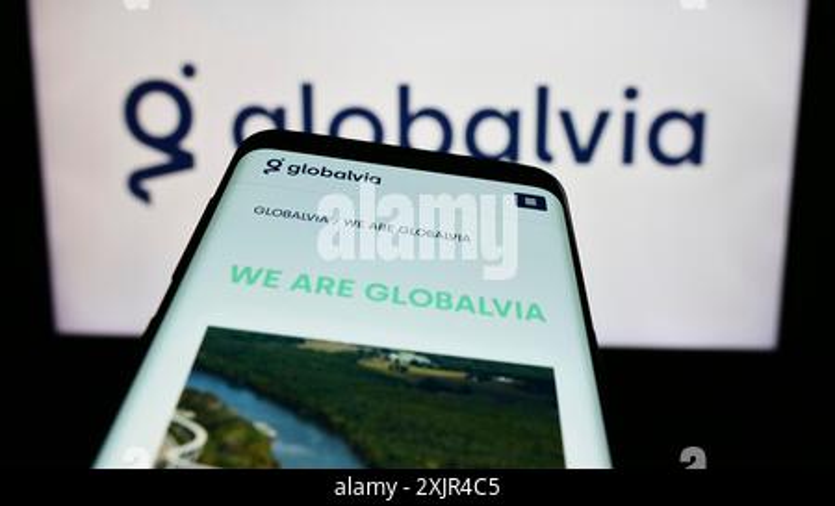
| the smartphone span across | 74mm |
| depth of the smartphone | 215mm |
